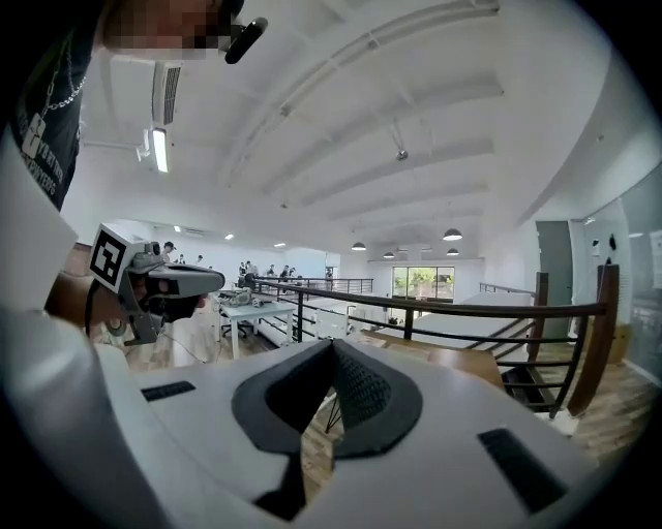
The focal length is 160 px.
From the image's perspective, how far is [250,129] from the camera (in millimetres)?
2001

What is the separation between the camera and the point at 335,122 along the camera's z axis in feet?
7.391

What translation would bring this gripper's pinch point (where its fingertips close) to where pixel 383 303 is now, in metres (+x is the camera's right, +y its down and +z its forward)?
(0.454, 0.308, 1.219)

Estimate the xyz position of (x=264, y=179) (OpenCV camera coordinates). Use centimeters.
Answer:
(-194.8, -237.5, 392.6)

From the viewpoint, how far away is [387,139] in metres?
2.575

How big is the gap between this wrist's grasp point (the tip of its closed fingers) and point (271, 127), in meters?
3.096

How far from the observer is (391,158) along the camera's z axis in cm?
310.3

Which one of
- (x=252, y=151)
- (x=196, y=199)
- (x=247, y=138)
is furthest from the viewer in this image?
(x=196, y=199)

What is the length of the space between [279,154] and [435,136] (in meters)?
3.322

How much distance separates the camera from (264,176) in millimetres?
3788

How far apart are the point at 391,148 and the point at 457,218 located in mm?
4000

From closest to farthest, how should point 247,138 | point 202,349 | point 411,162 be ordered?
1. point 202,349
2. point 247,138
3. point 411,162

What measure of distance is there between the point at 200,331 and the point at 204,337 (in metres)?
0.352

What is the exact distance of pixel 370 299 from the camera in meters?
1.429

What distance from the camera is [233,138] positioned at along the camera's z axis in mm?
2164

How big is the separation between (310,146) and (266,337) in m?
3.888

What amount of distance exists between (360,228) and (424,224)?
105.49 inches

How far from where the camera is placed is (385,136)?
8.184 ft

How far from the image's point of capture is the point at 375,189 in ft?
14.345

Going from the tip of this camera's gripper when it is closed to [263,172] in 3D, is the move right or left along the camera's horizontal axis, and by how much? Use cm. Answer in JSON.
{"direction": "left", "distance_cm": 183.5}

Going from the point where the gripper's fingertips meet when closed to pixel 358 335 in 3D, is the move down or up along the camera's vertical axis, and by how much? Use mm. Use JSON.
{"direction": "down", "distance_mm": 514}

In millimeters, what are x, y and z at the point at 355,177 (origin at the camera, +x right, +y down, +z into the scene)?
(618, -2357, 3964)

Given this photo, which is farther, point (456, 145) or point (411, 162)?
point (411, 162)

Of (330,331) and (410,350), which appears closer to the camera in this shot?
(410,350)

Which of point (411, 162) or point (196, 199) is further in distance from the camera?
point (196, 199)

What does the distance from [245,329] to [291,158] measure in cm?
393.5

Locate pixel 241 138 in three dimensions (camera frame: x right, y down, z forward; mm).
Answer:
(-1681, -2283, 2182)
